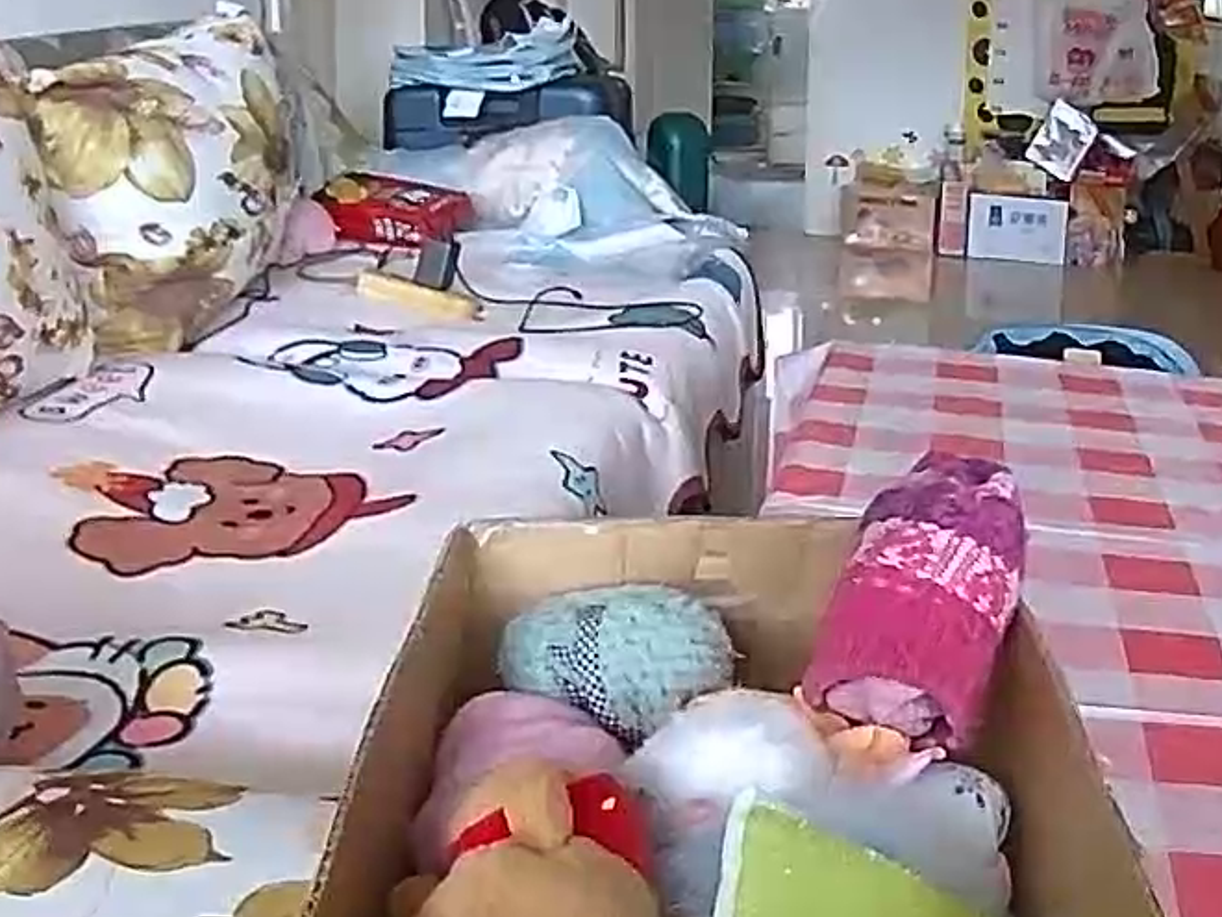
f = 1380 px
(1) Direction check: does moving the pink knitted hat to the tan plush bear mean going left or right in the image?
(a) left
(b) right
Solution: (a) left
(2) Does the pink knitted hat measure less than 10 cm in width?
(a) No
(b) Yes
Solution: (b) Yes
(3) Tell me: is the teal knitted ball closer to or farther from the camera than the tan plush bear?
(a) farther
(b) closer
Solution: (a) farther
(4) Choose up or down. In the frame, which way is the pink knitted hat from the tan plush bear?
(a) down
(b) up
Solution: (b) up
(5) To bring the pink knitted hat to the teal knitted ball, should the robot move it toward the left or the right side of the image?
(a) left
(b) right
Solution: (a) left
